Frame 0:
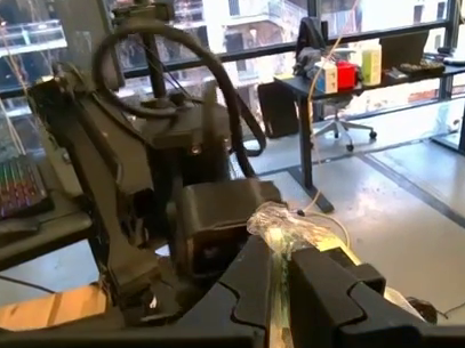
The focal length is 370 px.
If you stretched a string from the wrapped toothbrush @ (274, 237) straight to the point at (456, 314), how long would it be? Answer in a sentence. distance from the wrapped toothbrush @ (274, 237) to the point at (456, 314) is roughly 6.1 ft
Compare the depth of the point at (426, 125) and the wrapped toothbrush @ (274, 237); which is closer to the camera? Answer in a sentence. In this photo, of the point at (426, 125) and the wrapped toothbrush @ (274, 237), the one closer to the camera is the wrapped toothbrush @ (274, 237).
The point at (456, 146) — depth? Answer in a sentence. Seen from the camera, the point at (456, 146) lies at a depth of 10.0 ft.
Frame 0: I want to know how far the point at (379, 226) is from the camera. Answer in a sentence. The point at (379, 226) appears at a camera distance of 7.4 ft.
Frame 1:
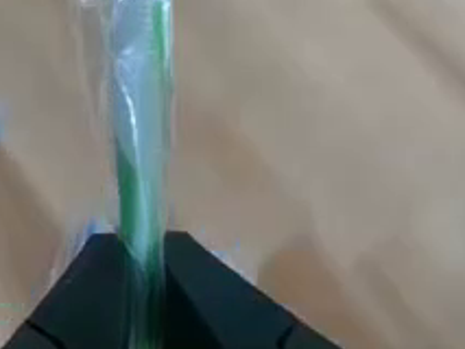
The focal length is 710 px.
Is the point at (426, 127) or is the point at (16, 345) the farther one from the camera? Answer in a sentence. Given the point at (426, 127) and the point at (16, 345), the farther one from the lens is the point at (426, 127).
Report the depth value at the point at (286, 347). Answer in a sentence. In camera coordinates, the point at (286, 347) has a depth of 0.2 ft.
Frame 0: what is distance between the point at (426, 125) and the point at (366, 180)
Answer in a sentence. The distance from the point at (426, 125) to the point at (366, 180) is 3.9 ft.
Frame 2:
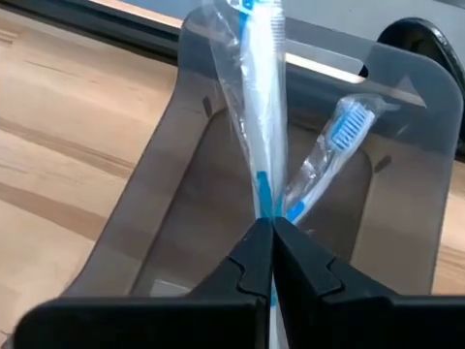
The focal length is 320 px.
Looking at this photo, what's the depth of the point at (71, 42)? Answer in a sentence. The distance from the camera to the point at (71, 42) comes out to 0.8 ft.
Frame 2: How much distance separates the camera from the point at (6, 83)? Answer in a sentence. Relative to the camera, the point at (6, 83) sits at a depth of 0.8 ft.
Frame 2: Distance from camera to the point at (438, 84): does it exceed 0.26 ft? Yep.
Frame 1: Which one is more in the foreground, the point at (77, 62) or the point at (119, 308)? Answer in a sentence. For the point at (77, 62) versus the point at (119, 308), closer to the camera is the point at (119, 308).
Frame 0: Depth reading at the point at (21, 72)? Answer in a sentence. The distance between the lens and the point at (21, 72) is 10.7 ft.
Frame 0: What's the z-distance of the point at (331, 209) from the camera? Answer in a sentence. Along the camera's viewing axis, the point at (331, 209) is 8.2 ft out.
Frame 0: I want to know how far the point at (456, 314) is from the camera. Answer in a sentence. The camera sees the point at (456, 314) at a depth of 5.2 ft.
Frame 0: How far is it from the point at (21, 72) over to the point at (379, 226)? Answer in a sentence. The vector from the point at (21, 72) to the point at (379, 226) has a length of 10.4 ft.
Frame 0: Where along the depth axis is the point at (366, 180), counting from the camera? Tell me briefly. The point at (366, 180) is at a depth of 9.2 ft.
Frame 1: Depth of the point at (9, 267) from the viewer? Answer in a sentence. The camera sees the point at (9, 267) at a depth of 1.0 ft.
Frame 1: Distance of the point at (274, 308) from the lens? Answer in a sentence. The point at (274, 308) lies at roughly 0.3 ft from the camera.
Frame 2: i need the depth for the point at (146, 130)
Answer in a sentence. Judging by eye, the point at (146, 130) is 0.7 ft from the camera.
